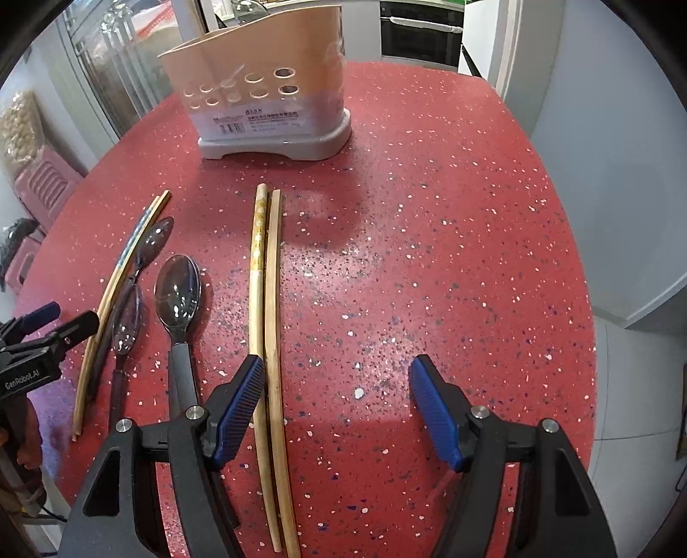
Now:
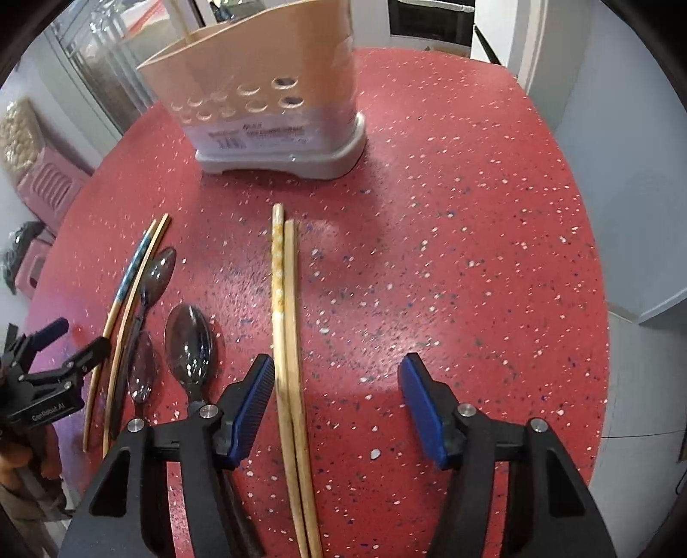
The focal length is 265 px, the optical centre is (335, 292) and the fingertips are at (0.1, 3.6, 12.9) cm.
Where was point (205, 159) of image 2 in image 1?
[207, 144]
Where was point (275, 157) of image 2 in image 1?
[270, 140]
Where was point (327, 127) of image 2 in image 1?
[317, 113]
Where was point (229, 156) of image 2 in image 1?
[230, 140]
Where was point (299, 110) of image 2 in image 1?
[295, 97]
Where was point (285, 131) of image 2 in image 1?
[282, 116]
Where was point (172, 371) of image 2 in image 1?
[158, 313]
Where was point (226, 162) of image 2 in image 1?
[227, 146]
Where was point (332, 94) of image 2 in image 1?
[323, 84]
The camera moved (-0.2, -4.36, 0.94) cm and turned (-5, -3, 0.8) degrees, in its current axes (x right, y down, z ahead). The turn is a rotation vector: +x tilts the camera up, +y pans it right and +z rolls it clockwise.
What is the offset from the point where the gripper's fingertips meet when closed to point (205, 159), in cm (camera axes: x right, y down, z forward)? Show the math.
Match in image 1: (207, 144)
Lens distortion: too large to triangulate
Estimated depth: about 19.0 cm
Right of the camera: about -11.5 cm
Down from the camera: about -11.6 cm
Offset = (right, down, depth) - fingertips = (-11.5, -11.6, 19.0) - (0.1, 3.6, 12.9) = (-11.6, -15.2, 6.1) cm
Between the fingers? no
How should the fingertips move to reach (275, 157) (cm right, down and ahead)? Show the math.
Match in image 1: (270, 140)
Lens distortion: too large to triangulate
Estimated depth: about 16.9 cm
Right of the camera: about -4.3 cm
Down from the camera: about -9.7 cm
Offset = (right, down, depth) - fingertips = (-4.3, -9.7, 16.9) - (0.1, 3.6, 12.9) = (-4.4, -13.3, 4.0) cm
Between the fingers? no
